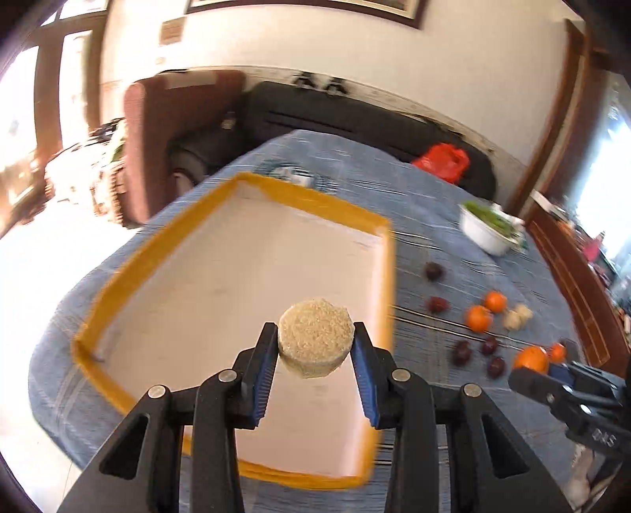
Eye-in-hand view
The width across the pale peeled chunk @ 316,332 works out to 1.3 in.
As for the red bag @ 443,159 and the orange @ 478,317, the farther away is the red bag.
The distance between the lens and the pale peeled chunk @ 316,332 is 4.0 in.
